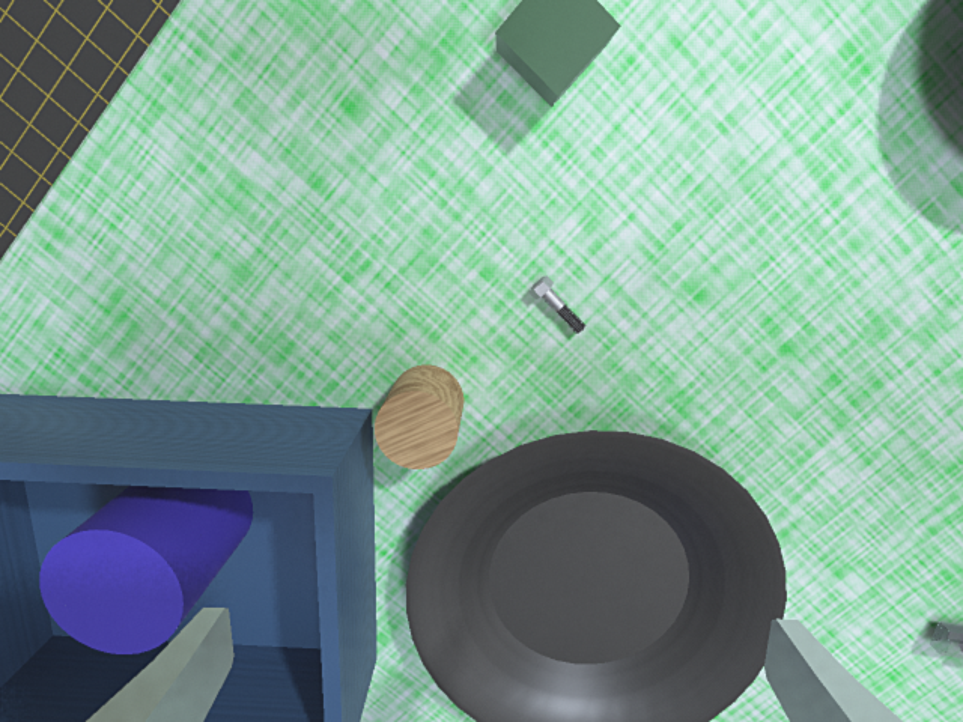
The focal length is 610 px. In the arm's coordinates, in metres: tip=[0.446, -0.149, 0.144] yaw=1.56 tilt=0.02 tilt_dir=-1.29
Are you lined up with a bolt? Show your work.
Bolt: at (555, 303)
Going straight down, the gripper lands at: (501, 409)
Offset right in the image ~ 0.019 m
Offset up in the image ~ 0.043 m
Image right, in the arm's axes = (cos(yaw), sin(yaw)) = (cos(1.56), sin(1.56)) = (0.011, 1.000)
Image up, in the arm's axes = (-sin(yaw), cos(yaw)) = (-1.000, 0.011)
Move = offset right * image right + offset up * image up = 0.019 * (0.011, 1.000) + 0.043 * (-1.000, 0.011) = (-0.043, 0.019) m
Goal = tip + move = (0.446, -0.149) + (-0.043, 0.019) = (0.403, -0.130) m
Distance to move = sqrt((-0.043)**2 + 0.019**2) = 0.047 m
Lined up (within 0.02 m)? 0.047 >= 0.02, so no
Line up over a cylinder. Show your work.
Cylinder: at (420, 417)
Going straight down, the gripper lands at: (501, 409)
Offset right in the image ~ -0.028 m
Offset up in the image ~ 0.008 m
Image right, in the arm's axes = (cos(yaw), sin(yaw)) = (cos(1.56), sin(1.56)) = (0.011, 1.000)
Image up, in the arm's axes = (-sin(yaw), cos(yaw)) = (-1.000, 0.011)
Move = offset right * image right + offset up * image up = -0.028 * (0.011, 1.000) + 0.008 * (-1.000, 0.011) = (-0.008, -0.028) m
Goal = tip + move = (0.446, -0.149) + (-0.008, -0.028) = (0.438, -0.177) m
Distance to move = sqrt((-0.008)**2 + (-0.028)**2) = 0.029 m
Lined up to begin with (within 0.02 m)? 0.029 >= 0.02, so no
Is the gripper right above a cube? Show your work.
Cube: at (554, 41)
Going straight down, the gripper lands at: (501, 409)
Offset right in the image ~ 0.013 m
Offset up in the image ~ 0.125 m
Image right, in the arm's axes = (cos(yaw), sin(yaw)) = (cos(1.56), sin(1.56)) = (0.011, 1.000)
Image up, in the arm's axes = (-sin(yaw), cos(yaw)) = (-1.000, 0.011)
Move = offset right * image right + offset up * image up = 0.013 * (0.011, 1.000) + 0.125 * (-1.000, 0.011) = (-0.125, 0.014) m
Goal = tip + move = (0.446, -0.149) + (-0.125, 0.014) = (0.321, -0.135) m
Distance to move = sqrt((-0.125)**2 + 0.014**2) = 0.126 m
Lined up (within 0.02 m)? 0.126 >= 0.02, so no
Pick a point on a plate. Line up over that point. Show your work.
Plate: at (596, 584)
Going straight down, the gripper lands at: (501, 409)
Offset right in the image ~ 0.042 m
Offset up in the image ~ -0.076 m
Image right, in the arm's axes = (cos(yaw), sin(yaw)) = (cos(1.56), sin(1.56)) = (0.011, 1.000)
Image up, in the arm's axes = (-sin(yaw), cos(yaw)) = (-1.000, 0.011)
Move = offset right * image right + offset up * image up = 0.042 * (0.011, 1.000) + (-0.076) * (-1.000, 0.011) = (0.076, 0.041) m
Goal = tip + move = (0.446, -0.149) + (0.076, 0.041) = (0.522, -0.108) m
Distance to move = sqrt(0.076**2 + 0.041**2) = 0.086 m
Lined up to begin with (within 0.02 m)? 0.086 >= 0.02, so no
